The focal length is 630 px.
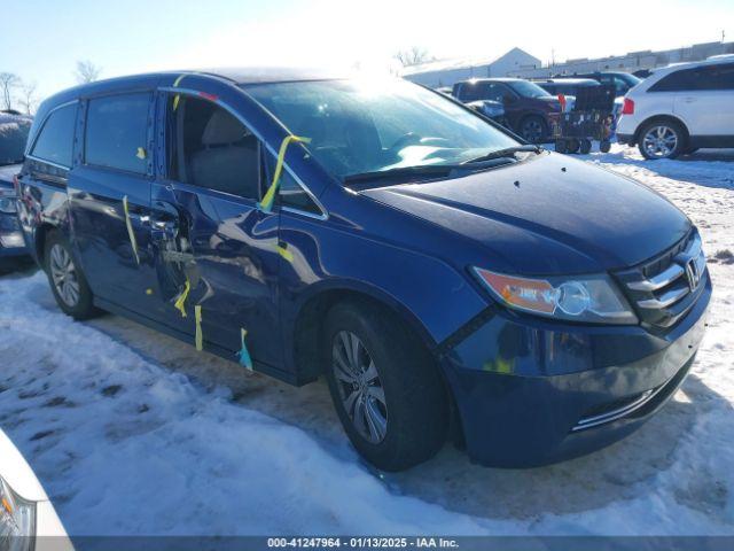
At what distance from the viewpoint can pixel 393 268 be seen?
7.94 feet

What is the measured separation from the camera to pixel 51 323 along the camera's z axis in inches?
195

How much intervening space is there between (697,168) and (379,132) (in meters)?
8.39

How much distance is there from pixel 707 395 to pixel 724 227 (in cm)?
378

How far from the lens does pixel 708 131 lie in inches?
409

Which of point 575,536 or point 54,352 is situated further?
point 54,352

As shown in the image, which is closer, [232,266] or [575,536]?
[575,536]

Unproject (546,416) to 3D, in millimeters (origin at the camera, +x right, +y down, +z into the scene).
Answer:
(645, 505, 2262)

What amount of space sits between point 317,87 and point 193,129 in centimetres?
72

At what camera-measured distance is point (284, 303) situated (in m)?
2.87

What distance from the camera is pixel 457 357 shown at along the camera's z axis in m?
2.31

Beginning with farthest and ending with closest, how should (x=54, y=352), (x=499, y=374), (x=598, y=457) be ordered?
(x=54, y=352) → (x=598, y=457) → (x=499, y=374)

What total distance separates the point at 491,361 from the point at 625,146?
13.5 m

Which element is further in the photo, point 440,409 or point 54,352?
point 54,352

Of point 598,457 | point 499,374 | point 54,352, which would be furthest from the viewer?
point 54,352

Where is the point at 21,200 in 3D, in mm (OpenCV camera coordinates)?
(-2829, -615, 5148)

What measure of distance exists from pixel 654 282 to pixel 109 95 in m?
3.48

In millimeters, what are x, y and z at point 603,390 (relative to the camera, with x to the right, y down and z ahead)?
(861, 419, 2289)

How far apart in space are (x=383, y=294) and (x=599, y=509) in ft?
3.91

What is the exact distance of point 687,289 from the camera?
2.63 meters

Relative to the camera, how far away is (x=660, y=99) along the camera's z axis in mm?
10812

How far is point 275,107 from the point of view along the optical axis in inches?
123

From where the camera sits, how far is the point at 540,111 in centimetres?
1442
